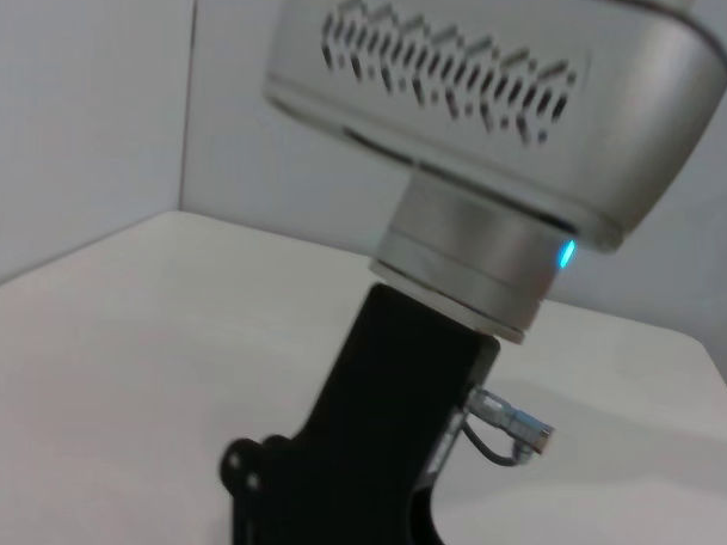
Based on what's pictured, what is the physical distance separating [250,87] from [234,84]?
0.017 metres

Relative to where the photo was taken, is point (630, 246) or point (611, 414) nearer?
point (611, 414)

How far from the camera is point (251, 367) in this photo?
0.528 metres

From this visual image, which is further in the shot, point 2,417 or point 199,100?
point 199,100

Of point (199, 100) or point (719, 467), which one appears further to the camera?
point (199, 100)

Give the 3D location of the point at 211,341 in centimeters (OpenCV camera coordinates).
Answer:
(-11.5, 5.2, 55.4)

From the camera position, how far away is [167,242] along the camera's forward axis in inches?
28.86

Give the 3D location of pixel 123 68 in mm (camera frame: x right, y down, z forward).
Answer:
(-218, -185, 664)

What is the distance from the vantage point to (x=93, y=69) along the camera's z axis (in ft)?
2.044

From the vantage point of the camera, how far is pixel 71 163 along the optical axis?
0.625 meters

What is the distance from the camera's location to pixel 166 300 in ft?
1.990

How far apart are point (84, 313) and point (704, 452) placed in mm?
475

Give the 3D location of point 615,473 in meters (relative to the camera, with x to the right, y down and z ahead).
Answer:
(0.167, 0.134, 0.488)

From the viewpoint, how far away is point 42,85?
56.6cm

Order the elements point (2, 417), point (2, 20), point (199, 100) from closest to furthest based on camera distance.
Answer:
point (2, 417) → point (2, 20) → point (199, 100)

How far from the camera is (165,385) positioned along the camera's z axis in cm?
48.4

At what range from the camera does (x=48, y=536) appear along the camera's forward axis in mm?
344

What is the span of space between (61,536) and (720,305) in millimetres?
662

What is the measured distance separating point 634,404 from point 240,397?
0.318 metres

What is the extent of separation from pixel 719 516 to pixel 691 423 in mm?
124

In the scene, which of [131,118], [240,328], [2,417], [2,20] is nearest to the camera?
[2,417]

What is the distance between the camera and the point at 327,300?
67.1 cm

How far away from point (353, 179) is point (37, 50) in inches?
13.44
